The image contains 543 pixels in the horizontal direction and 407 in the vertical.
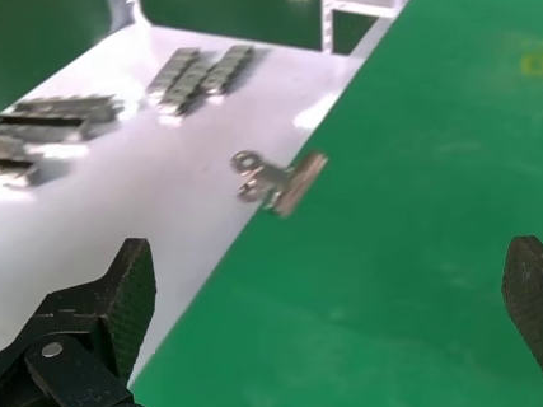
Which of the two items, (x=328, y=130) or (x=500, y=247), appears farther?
(x=328, y=130)

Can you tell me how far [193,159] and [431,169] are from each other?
1.007 feet

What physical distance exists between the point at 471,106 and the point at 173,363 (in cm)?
34.2

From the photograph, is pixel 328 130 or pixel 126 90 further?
pixel 126 90

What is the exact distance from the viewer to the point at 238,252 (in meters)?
0.378

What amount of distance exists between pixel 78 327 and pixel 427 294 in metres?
0.267

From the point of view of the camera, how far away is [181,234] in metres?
0.562

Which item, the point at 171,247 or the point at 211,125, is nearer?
the point at 171,247

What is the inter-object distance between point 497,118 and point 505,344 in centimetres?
23.3

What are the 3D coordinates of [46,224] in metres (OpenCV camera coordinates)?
(-0.234, 0.022, 0.582)

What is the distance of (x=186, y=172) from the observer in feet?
2.070

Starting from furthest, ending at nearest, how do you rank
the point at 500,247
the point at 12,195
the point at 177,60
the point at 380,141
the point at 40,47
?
the point at 40,47
the point at 177,60
the point at 12,195
the point at 380,141
the point at 500,247

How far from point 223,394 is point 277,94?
50.2cm

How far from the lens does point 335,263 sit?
36.6 cm

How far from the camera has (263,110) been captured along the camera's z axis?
0.713 metres

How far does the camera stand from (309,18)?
7.879 ft

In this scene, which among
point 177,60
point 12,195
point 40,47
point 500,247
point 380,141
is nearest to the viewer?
point 500,247

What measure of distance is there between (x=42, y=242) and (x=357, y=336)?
37.2cm

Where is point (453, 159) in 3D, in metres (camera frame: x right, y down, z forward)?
(0.146, -0.035, 0.440)

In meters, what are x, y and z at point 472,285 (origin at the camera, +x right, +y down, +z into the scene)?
(0.128, 0.052, 0.346)

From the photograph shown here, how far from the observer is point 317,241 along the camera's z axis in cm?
38.2

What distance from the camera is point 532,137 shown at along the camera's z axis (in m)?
0.454

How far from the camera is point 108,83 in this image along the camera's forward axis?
78.0cm
